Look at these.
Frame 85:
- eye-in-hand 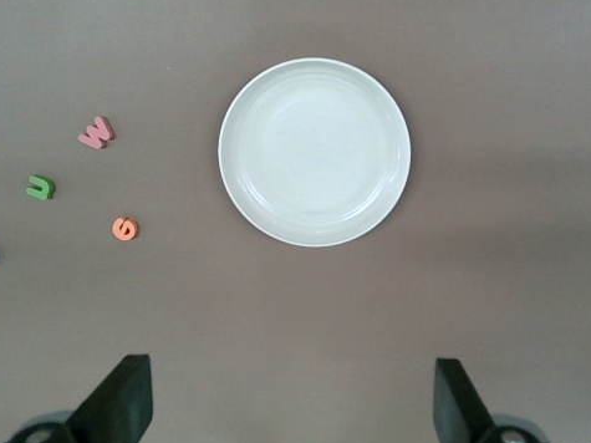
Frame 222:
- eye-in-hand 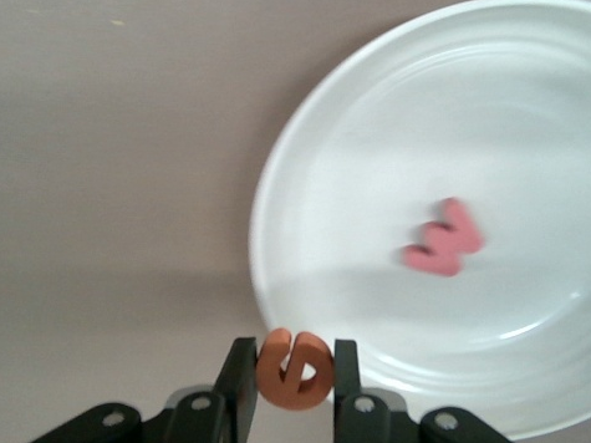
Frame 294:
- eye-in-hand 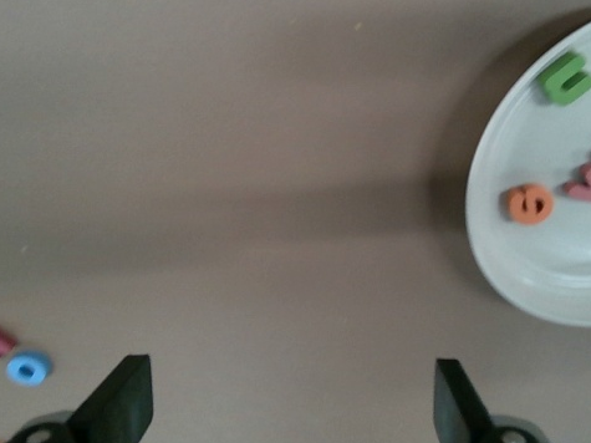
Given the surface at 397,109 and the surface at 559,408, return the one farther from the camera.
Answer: The surface at 559,408.
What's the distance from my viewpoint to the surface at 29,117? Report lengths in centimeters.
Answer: 27.1cm.
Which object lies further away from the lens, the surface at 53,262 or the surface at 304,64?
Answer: The surface at 53,262.
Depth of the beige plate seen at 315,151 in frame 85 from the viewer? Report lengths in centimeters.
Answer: 51.3cm.
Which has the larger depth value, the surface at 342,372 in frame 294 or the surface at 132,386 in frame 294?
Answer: The surface at 342,372 in frame 294.
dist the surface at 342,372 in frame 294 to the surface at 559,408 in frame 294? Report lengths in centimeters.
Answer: 17.6cm.
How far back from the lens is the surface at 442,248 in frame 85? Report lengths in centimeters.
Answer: 53.8cm.
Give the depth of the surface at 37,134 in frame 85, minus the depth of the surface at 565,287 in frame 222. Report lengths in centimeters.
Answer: 32.4cm.
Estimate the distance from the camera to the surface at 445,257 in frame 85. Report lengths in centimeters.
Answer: 54.1cm.
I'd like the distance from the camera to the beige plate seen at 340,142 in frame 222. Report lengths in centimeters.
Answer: 19.5cm.
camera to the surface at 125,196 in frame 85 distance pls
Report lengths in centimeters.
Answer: 55.4cm.
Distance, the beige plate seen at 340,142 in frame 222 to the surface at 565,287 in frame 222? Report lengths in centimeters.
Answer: 12.7cm.
